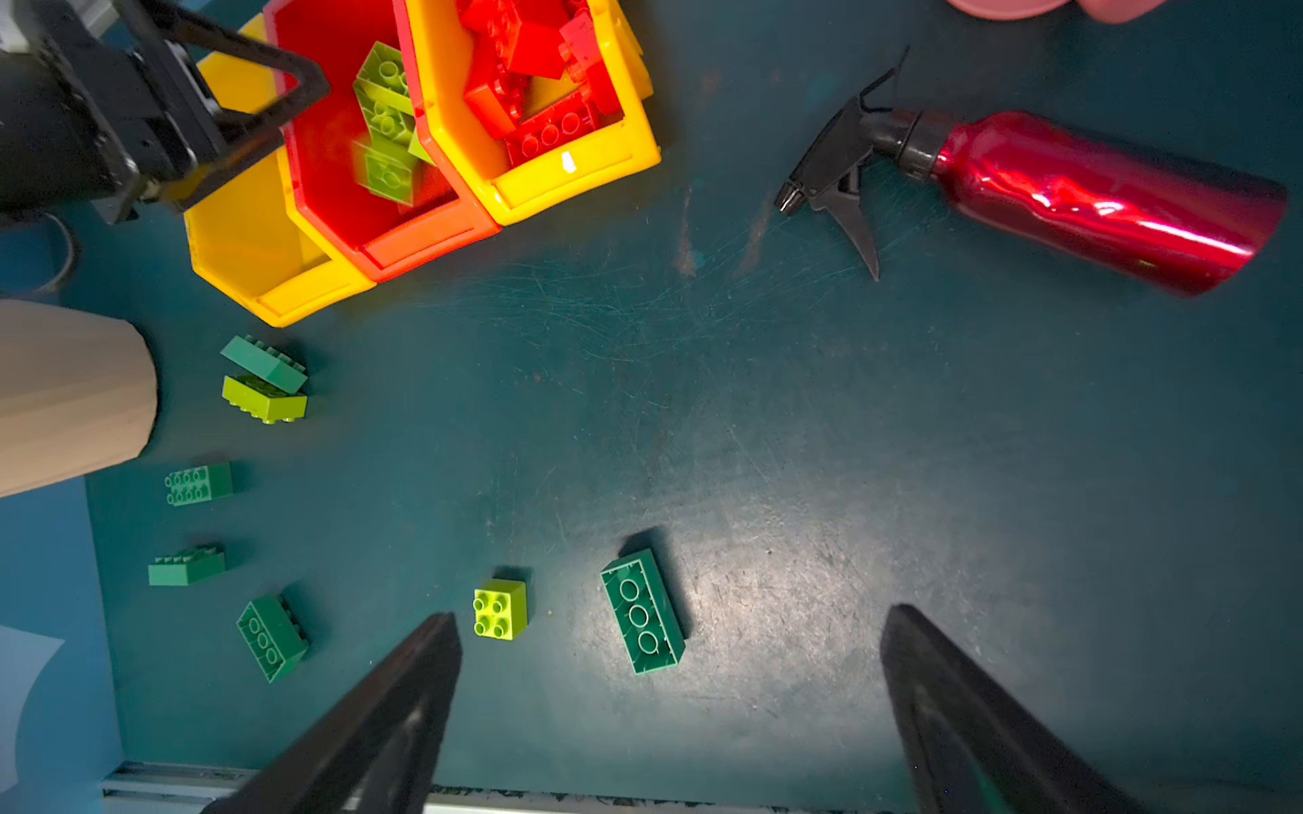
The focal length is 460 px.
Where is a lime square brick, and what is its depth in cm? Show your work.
Pixel: (500, 608)
Edge pixels: (474, 609), (526, 609)
Size in the image = 526 - 474 = 52 px
Physical size ~ 3.7 cm
Distance = focal length * physical size / size in the image = 460 * 3.7 / 52 = 32.7 cm
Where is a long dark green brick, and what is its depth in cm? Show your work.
Pixel: (640, 620)
Edge pixels: (617, 621), (671, 602)
Size in the image = sqrt((671 - 617)**2 + (621 - 602)**2) = 57 px
Physical size ~ 3.8 cm
Distance = focal length * physical size / size in the image = 460 * 3.8 / 57 = 30.7 cm
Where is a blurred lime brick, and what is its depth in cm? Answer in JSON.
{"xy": [384, 172], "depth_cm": 34.2}
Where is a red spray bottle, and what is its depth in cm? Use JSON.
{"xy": [1092, 197], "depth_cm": 19.7}
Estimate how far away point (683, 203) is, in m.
0.300
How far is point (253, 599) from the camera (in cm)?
41.5
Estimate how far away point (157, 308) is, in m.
0.497
